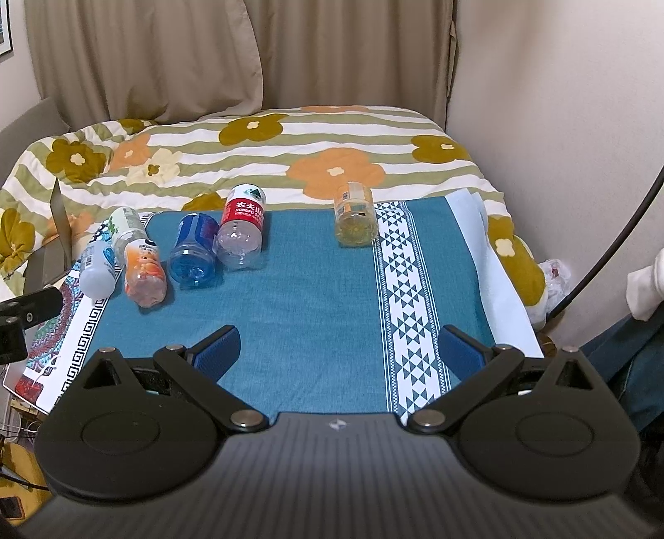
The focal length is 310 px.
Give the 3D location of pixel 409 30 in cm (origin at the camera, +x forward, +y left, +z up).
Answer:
(114.3, -34.1, 105.1)

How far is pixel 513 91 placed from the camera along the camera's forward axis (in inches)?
32.04

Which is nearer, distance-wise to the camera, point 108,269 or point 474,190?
point 108,269

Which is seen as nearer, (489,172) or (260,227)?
(260,227)

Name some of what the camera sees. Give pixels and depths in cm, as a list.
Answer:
- cloth [316, 299]: 37.8 cm

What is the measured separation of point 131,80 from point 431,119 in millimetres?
1563

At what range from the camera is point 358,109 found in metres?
1.254

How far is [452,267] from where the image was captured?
0.409 metres

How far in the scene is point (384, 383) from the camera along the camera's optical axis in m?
0.301

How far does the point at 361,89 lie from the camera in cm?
136.1

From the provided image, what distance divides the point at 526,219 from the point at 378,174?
51.2 centimetres

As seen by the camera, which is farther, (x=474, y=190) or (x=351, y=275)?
(x=474, y=190)

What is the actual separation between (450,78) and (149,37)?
1.477 m

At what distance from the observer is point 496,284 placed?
0.323 metres

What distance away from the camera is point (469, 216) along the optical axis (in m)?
0.456

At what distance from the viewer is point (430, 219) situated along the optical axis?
0.478 m

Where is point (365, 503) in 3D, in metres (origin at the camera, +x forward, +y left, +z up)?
(0.035, -0.004, -0.038)

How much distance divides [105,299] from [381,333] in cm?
40.0
